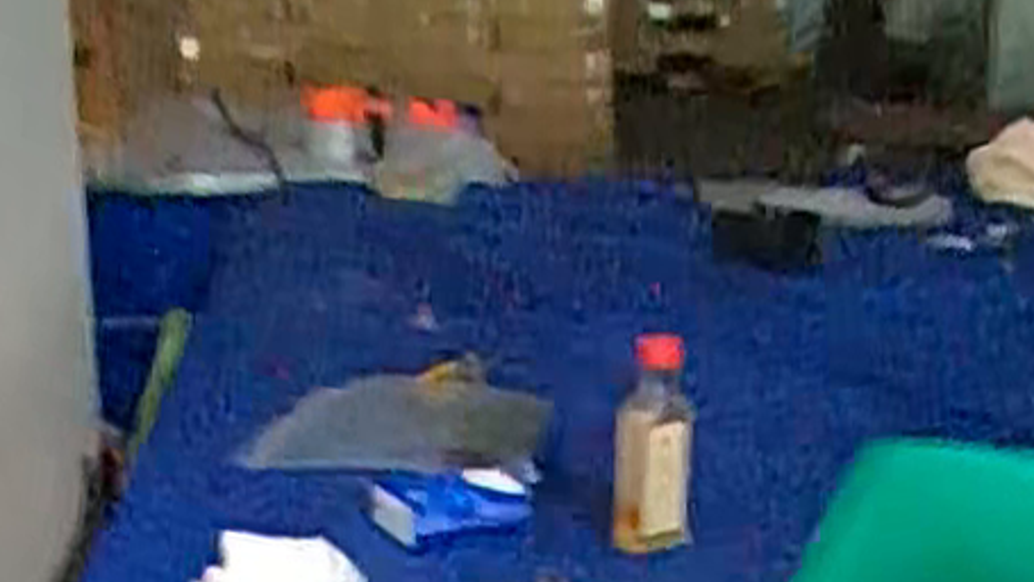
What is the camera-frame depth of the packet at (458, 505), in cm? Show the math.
Opposite edges: (367, 514), (531, 505)
Real size across the line of sight ≈ 9.4 cm
Apparent size = sqrt((531 - 367)^2 + (514 - 505)^2) = 164 px
Focal length ≈ 1660 px
Depth = focal length * real size / apparent size = 1660 * 9.4 / 164 = 95.1 cm
